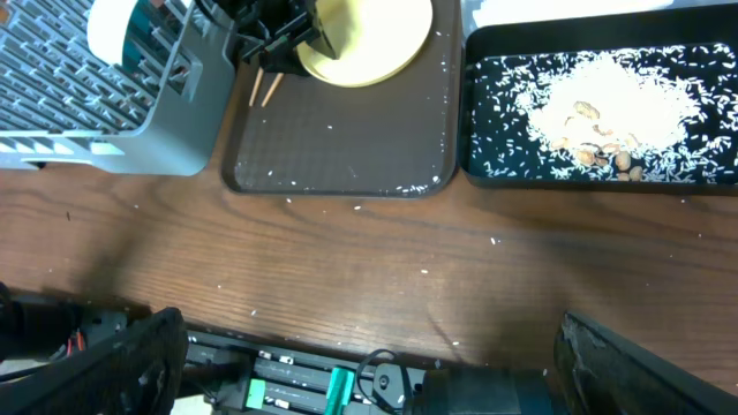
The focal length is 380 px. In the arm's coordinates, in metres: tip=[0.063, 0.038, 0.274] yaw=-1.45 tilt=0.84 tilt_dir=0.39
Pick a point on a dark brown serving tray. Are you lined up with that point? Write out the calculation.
Dark brown serving tray: pixel (337, 142)
Going straight down, the gripper lands at: (453, 349)
Offset right in the image ≈ -0.121 m
Offset up in the image ≈ 0.236 m
Image right, in the arm's axes = (cos(yaw), sin(yaw)) = (cos(-1.45), sin(-1.45)) = (0.121, -0.993)
Image up, in the arm's axes = (-sin(yaw), cos(yaw)) = (0.993, 0.121)
Move = offset right × image right + offset up × image up = -0.121 × (0.121, -0.993) + 0.236 × (0.993, 0.121) = (0.220, 0.149) m
New position = tip + move = (0.063, 0.038) + (0.220, 0.149) = (0.283, 0.187) m
Length of the move = √(0.220² + 0.149²) = 0.266 m
Lined up (within 0.02 m)? 0.266 ≥ 0.02, so no
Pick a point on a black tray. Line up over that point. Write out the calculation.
Black tray: pixel (498, 145)
Going straight down, the gripper lands at: (453, 349)
Offset right in the image ≈ 0.063 m
Offset up in the image ≈ 0.203 m
Image right, in the arm's axes = (cos(yaw), sin(yaw)) = (cos(-1.45), sin(-1.45)) = (0.121, -0.993)
Image up, in the arm's axes = (-sin(yaw), cos(yaw)) = (0.993, 0.121)
Move = offset right × image right + offset up × image up = 0.063 × (0.121, -0.993) + 0.203 × (0.993, 0.121) = (0.209, -0.038) m
New position = tip + move = (0.063, 0.038) + (0.209, -0.038) = (0.272, 0.000) m
Length of the move = √(0.209² + (-0.038)²) = 0.212 m
Lined up already (within 0.02 m)? 0.212 ≥ 0.02, so no
